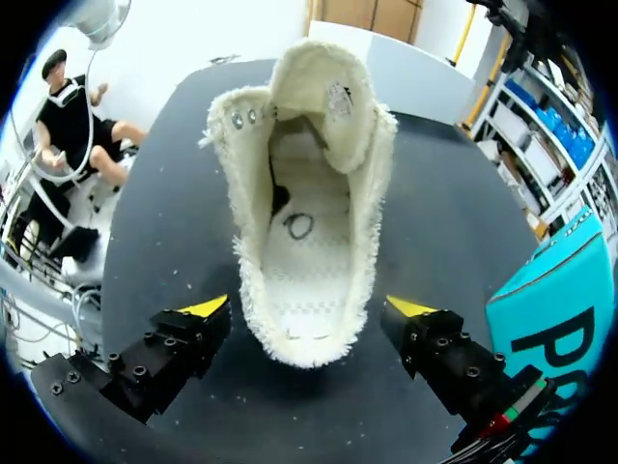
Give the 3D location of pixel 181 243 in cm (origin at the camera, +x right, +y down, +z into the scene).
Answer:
(-10.8, 1.2, 14.8)

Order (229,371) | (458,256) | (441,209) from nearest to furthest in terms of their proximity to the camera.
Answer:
(229,371) < (458,256) < (441,209)

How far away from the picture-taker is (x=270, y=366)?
11.1cm

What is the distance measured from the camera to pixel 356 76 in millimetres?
89

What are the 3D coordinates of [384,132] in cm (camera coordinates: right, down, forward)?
(3.7, -4.8, 8.9)

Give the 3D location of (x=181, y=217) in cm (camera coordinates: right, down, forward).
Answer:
(-11.7, -1.1, 16.0)

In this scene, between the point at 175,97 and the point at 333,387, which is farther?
the point at 175,97

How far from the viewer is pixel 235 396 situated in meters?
0.095

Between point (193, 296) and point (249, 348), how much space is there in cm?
5.6

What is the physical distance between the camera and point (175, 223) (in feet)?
0.512

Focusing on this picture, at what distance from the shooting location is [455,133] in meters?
0.342

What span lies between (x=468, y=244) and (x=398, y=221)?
100 mm

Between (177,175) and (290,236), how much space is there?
150 mm

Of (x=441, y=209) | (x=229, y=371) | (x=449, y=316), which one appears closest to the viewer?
(x=449, y=316)

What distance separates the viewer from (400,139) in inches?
10.60

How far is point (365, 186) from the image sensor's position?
10.5cm

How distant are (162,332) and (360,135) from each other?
135mm

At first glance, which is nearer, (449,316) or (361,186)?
(449,316)

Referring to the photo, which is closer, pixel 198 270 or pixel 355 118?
pixel 355 118

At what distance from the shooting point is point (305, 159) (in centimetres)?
19.5

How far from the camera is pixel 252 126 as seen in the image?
0.382ft

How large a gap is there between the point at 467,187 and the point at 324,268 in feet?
0.875

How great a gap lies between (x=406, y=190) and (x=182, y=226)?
0.753 ft
